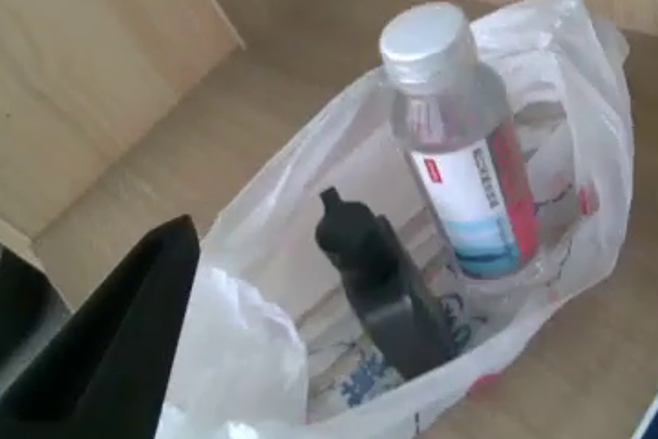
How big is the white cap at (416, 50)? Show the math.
Real span ≈ 4.2 cm
Opposite edges: (384, 61), (471, 32)
Span in pixels = √((471 − 384)² + (61 − 32)²) = 92 px
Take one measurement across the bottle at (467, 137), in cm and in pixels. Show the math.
Real span ≈ 5.3 cm
Opposite edges: (413, 164), (510, 117)
Span in pixels = √((510 − 413)² + (164 − 117)²) = 108 px
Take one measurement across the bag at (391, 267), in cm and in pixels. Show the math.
Real span ≈ 20.5 cm
Opposite edges: (286, 149), (488, 375)
Span in pixels = √((488 − 286)² + (375 − 149)²) = 303 px
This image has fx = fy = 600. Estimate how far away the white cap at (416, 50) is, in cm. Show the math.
Distance from the camera = focal length × real span ÷ span in pixels = 600 × 4.2 ÷ 92 = 27.4 cm
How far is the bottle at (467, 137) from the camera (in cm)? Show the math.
Distance from the camera = focal length × real span ÷ span in pixels = 600 × 5.3 ÷ 108 = 29.4 cm
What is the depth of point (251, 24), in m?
0.68
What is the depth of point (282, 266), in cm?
41.9
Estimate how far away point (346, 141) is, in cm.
42.9
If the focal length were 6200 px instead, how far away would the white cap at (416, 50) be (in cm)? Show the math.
Distance from the camera = focal length × real span ÷ span in pixels = 6200 × 4.2 ÷ 92 = 283.0 cm
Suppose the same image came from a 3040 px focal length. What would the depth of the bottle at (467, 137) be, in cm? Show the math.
Distance from the camera = focal length × real span ÷ span in pixels = 3040 × 5.3 ÷ 108 = 149.2 cm
